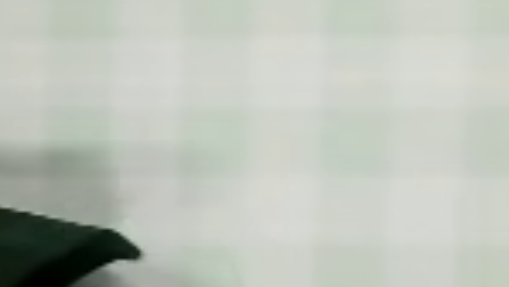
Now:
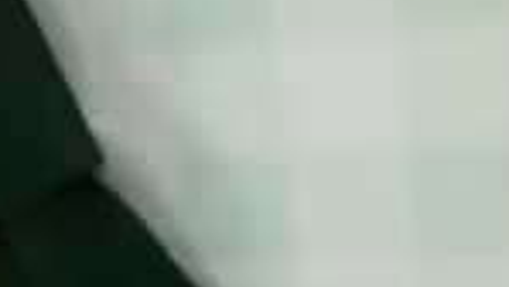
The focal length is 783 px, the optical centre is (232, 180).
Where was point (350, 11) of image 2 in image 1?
[290, 166]
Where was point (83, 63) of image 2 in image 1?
[121, 178]
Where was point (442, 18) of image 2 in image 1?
[341, 176]
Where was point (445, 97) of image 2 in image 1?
[340, 220]
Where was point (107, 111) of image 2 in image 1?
[132, 209]
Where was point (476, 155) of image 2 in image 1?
[355, 254]
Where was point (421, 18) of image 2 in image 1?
[330, 175]
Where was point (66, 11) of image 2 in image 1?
[116, 145]
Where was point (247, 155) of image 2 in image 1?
[220, 244]
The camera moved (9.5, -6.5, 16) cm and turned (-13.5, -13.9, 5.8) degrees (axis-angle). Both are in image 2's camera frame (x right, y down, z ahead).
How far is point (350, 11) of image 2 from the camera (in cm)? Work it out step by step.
Match in image 1: (290, 166)
Lens distortion: small
With the camera's turn undone = (290, 166) rotated by (13.5, 13.9, -5.8) degrees = (483, -46)
Shift in x = 483 - 350 = 133 px
Pixels from centre = 483 - 232 = 251 px
Depth = (focal length * move right - pixels from centre * move ahead) / shift = (783 * 9.5 - 251 * 16) / 133 = (7438.5 - 4016) / 133 = 3422.5 / 133 = 25.7 cm
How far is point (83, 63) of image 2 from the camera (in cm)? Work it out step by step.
Match in image 1: (121, 178)
Lens distortion: small
With the camera's turn undone = (121, 178) rotated by (13.5, 13.9, -5.8) degrees = (303, -8)
Shift in x = 303 - 83 = 220 px
Pixels from centre = 303 - 232 = 71 px
Depth = (focal length * move right - pixels from centre * move ahead) / shift = (783 * 9.5 - 71 * 16) / 220 = (7438.5 - 1136) / 220 = 6302.5 / 220 = 28.6 cm
